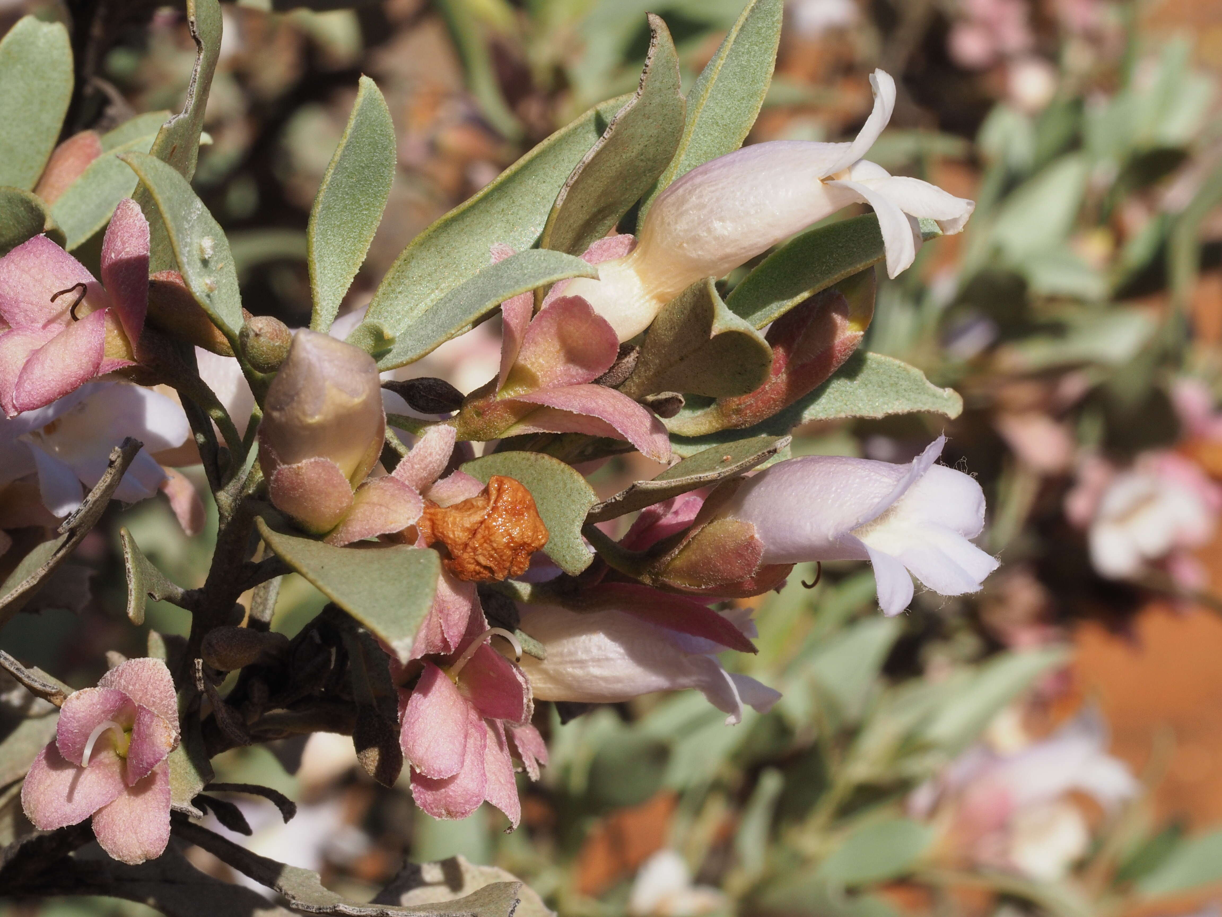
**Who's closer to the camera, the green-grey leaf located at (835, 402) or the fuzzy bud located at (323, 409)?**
the fuzzy bud

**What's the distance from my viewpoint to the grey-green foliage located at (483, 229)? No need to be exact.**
12 cm

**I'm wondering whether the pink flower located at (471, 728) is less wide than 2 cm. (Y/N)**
Y

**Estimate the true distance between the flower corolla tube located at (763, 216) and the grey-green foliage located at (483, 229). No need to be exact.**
2 cm

